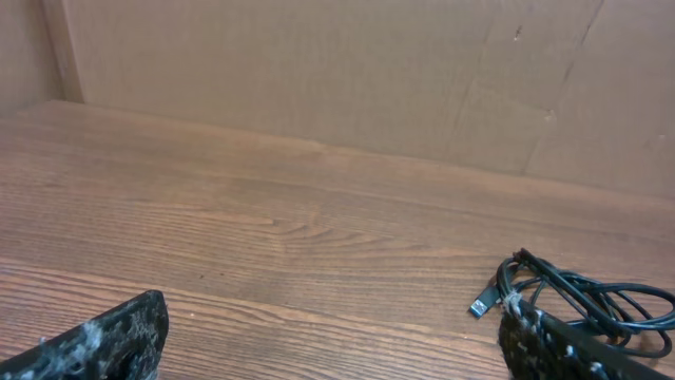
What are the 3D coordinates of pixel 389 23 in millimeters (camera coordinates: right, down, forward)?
(78, -254, 519)

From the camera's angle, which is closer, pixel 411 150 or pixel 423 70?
pixel 423 70

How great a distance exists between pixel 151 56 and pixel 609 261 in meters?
0.734

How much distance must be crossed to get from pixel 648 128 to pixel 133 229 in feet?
2.540

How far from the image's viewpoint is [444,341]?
29.0 centimetres

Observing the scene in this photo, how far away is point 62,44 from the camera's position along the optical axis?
1.868 feet

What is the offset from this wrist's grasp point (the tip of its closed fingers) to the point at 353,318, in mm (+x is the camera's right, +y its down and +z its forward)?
(14, 77, 202)

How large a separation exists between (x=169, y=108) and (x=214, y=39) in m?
0.154

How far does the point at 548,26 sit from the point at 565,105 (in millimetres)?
130

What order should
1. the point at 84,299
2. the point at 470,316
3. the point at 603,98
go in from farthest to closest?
the point at 603,98 → the point at 470,316 → the point at 84,299

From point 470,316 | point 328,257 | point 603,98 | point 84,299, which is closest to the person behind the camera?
point 84,299

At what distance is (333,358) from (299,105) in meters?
0.432

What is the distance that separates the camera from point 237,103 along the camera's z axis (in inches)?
23.46

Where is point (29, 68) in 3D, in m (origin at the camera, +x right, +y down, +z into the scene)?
(-0.526, -0.208, 0.577)

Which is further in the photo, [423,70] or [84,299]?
[423,70]

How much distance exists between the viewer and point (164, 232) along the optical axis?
358 millimetres

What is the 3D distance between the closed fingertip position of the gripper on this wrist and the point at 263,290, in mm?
233

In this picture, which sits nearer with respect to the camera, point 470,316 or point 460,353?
point 460,353

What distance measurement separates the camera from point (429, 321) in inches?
12.02

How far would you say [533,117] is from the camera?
57.1cm

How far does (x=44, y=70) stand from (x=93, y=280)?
20.23 inches

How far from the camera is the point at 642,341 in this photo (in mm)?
318

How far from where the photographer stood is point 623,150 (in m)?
0.586

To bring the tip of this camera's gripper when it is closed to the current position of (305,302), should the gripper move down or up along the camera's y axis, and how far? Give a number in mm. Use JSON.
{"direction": "down", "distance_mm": 66}

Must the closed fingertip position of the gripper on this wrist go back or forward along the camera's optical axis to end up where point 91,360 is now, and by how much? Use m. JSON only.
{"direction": "back", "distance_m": 0.028}

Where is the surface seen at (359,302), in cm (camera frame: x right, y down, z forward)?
(1.9, 10.2, 31.3)

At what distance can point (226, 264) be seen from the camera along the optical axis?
33.1cm
